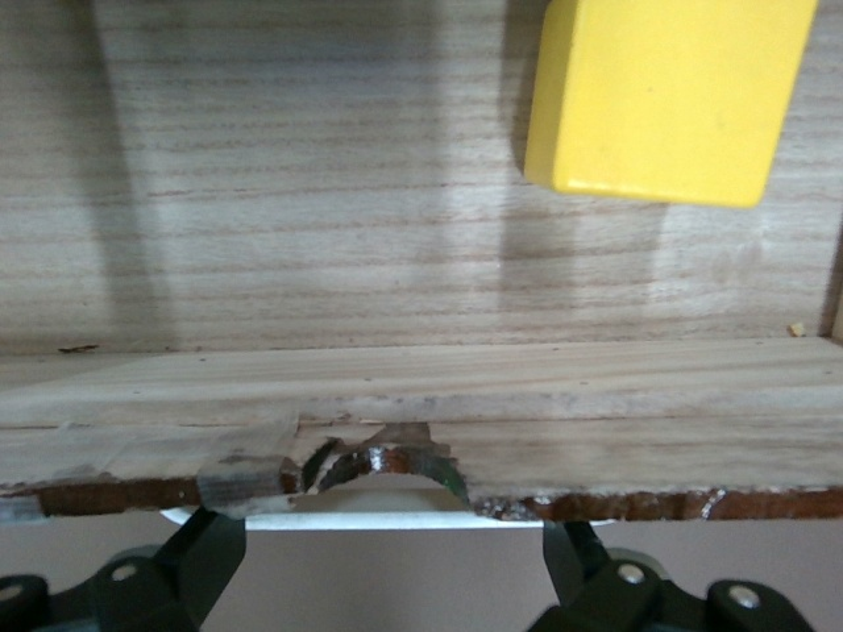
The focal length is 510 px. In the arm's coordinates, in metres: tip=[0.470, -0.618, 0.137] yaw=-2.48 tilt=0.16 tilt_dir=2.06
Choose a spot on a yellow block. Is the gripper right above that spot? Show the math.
Yellow block: at (663, 95)
Going straight down, the gripper lands at: (393, 514)
Gap right in the image ≈ 0.065 m
Gap up in the image ≈ 0.119 m
Image right, in the arm's axes = (cos(yaw), sin(yaw)) = (cos(-2.48), sin(-2.48)) = (-0.789, -0.614)
Image up, in the arm's axes = (-sin(yaw), cos(yaw)) = (0.614, -0.789)
Move = gap right · image right + gap up · image up = 0.065 · (-0.789, -0.614) + 0.119 · (0.614, -0.789) = (0.022, -0.134) m
Goal = tip + move = (0.470, -0.618) + (0.022, -0.134) = (0.492, -0.752) m
Length of the move = √(0.022² + (-0.134)²) = 0.136 m
Lined up (within 0.02 m)? 0.136 ≥ 0.02, so no
